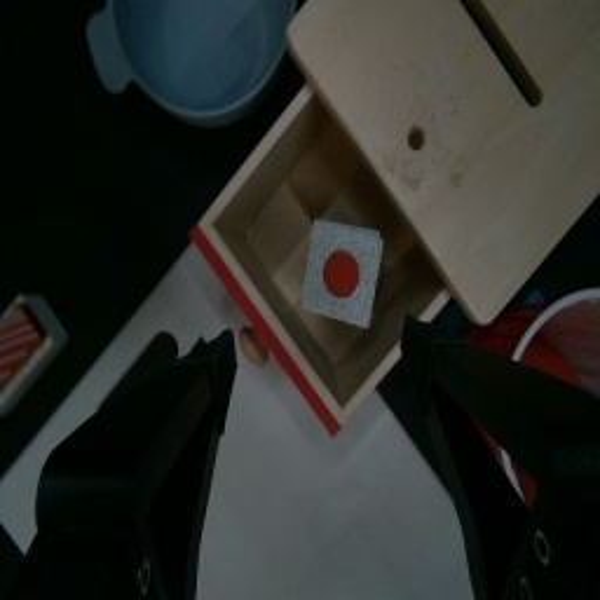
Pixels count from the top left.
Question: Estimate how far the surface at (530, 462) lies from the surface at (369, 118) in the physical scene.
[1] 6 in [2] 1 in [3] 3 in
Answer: [1]

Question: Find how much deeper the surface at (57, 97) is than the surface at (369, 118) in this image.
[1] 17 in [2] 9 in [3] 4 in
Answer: [3]

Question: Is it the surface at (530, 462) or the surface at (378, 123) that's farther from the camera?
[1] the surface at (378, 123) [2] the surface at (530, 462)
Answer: [1]

